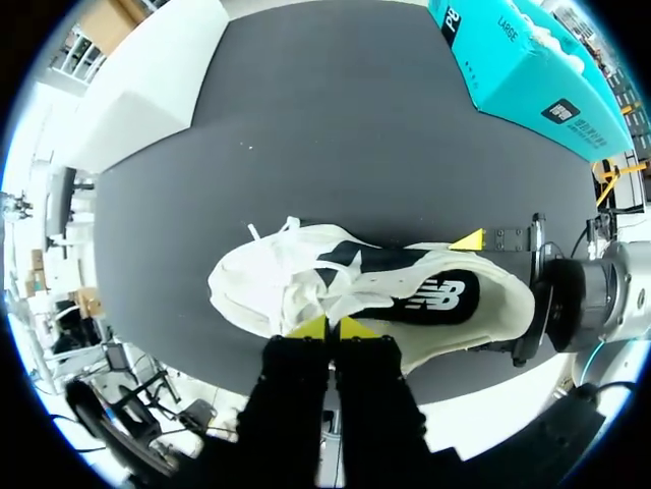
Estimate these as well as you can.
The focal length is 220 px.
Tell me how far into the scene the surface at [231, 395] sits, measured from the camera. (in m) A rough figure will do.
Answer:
Around 1.08 m.
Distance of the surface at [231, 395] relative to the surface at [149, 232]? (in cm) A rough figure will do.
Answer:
Around 142 cm.
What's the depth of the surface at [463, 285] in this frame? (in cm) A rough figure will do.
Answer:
Around 17 cm.
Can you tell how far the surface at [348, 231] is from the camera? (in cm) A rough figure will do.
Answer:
Around 22 cm.
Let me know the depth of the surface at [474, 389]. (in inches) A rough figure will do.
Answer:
Around 8 in.
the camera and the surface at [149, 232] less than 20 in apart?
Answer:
Yes.
